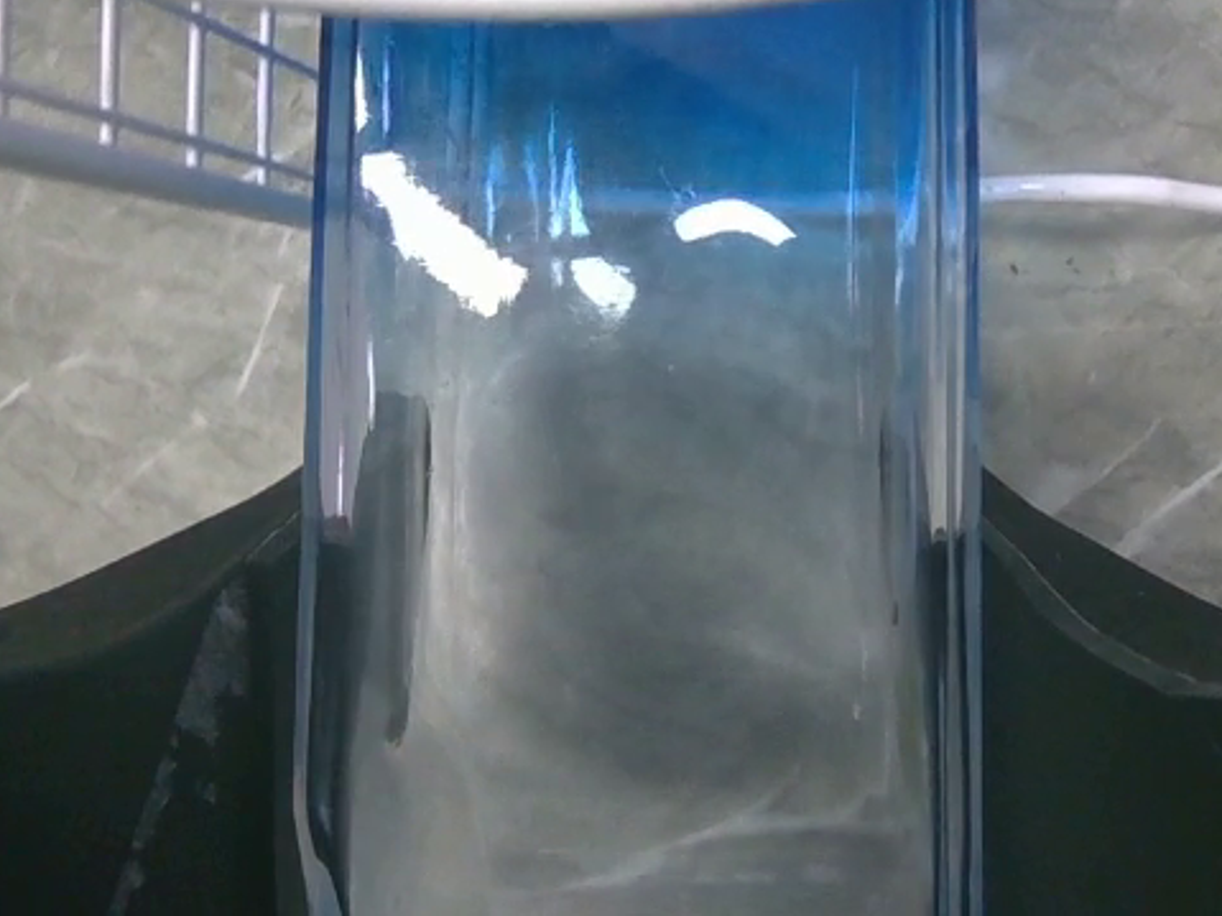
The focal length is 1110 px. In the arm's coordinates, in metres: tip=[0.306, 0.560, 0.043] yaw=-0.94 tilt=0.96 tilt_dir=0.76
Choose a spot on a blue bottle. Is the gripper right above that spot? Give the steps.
Blue bottle: pixel (639, 641)
Going straight down, the gripper lands at: (658, 437)
Offset right in the picture: about 0.009 m
Offset up in the picture: about -0.016 m
Picture right, in the arm's axes = (cos(yaw), sin(yaw)) = (cos(-0.94), sin(-0.94)) = (0.590, -0.808)
Picture up, in the arm's axes = (-sin(yaw), cos(yaw)) = (0.808, 0.590)
Move = offset right * picture right + offset up * picture up = 0.009 * (0.590, -0.808) + (-0.016) * (0.808, 0.590) = (-0.008, -0.017) m
New position = tip + move = (0.306, 0.560) + (-0.008, -0.017) = (0.298, 0.543) m
Length of the move = sqrt((-0.008)^2 + (-0.017)^2) = 0.019 m
Lined up (within 0.02 m)? 0.019 < 0.02, so yes
